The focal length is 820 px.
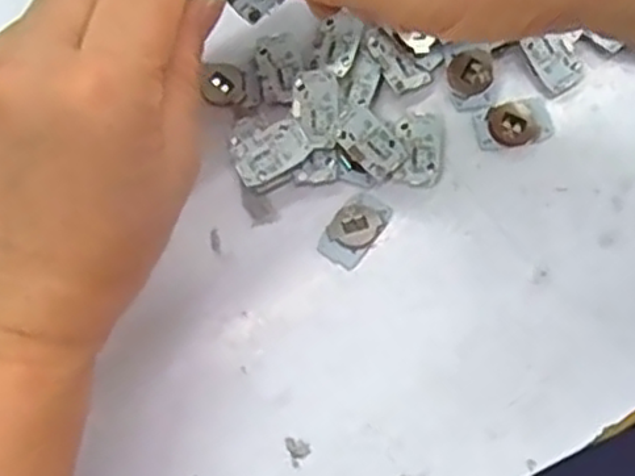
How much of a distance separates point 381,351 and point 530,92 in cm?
12.2

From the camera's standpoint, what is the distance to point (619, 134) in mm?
337

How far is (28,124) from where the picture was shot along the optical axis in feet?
0.673

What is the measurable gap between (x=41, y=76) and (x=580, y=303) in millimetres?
219

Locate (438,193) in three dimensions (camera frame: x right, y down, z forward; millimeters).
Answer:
(48, -18, 330)

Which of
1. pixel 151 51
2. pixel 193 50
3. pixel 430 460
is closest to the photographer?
pixel 151 51

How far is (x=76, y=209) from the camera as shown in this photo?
21.4 centimetres

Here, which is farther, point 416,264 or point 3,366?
point 416,264

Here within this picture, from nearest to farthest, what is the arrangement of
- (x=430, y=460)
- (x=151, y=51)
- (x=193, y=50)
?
(x=151, y=51)
(x=193, y=50)
(x=430, y=460)

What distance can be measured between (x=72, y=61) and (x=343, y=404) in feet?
0.548

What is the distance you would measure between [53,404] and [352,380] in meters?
0.121

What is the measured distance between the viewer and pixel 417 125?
0.331 metres

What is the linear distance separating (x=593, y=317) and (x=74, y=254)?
7.97 inches

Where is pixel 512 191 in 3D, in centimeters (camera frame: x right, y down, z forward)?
(7.8, -1.9, 33.2)

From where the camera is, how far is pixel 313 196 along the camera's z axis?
0.327m

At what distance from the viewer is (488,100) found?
33.7cm

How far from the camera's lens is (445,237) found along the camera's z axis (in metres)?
0.328

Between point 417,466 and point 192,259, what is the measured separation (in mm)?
116

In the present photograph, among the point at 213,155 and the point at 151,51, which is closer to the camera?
the point at 151,51

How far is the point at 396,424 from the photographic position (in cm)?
31.1

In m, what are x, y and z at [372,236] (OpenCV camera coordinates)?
(0.021, -0.001, 0.320)

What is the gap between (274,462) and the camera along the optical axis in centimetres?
30.7

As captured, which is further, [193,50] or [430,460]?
[430,460]
